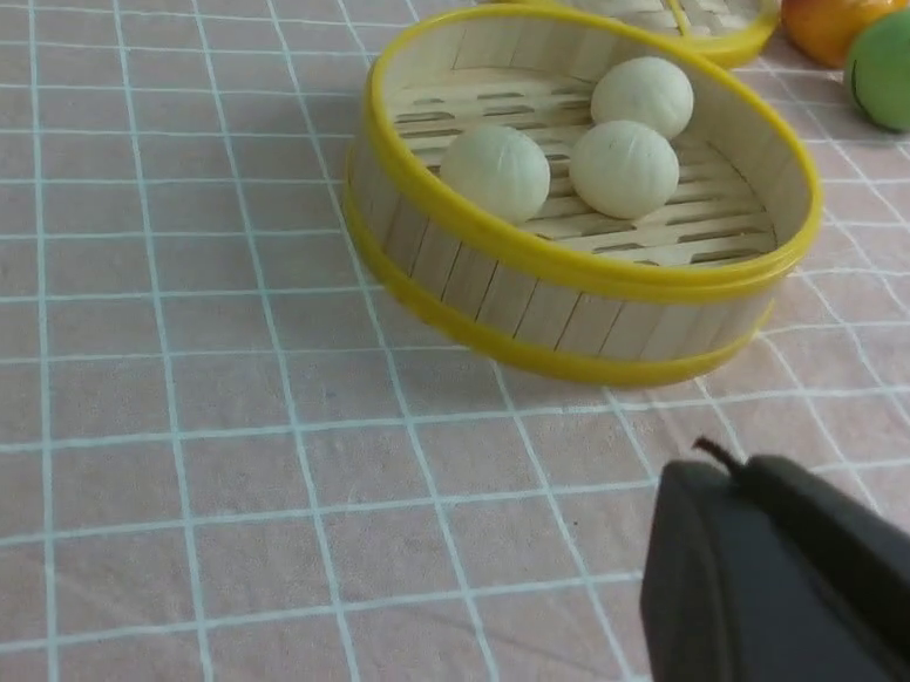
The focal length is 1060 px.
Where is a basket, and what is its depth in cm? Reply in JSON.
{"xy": [598, 299], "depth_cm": 42.8}
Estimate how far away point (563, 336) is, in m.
0.446
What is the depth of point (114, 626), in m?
0.349
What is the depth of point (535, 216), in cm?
50.4
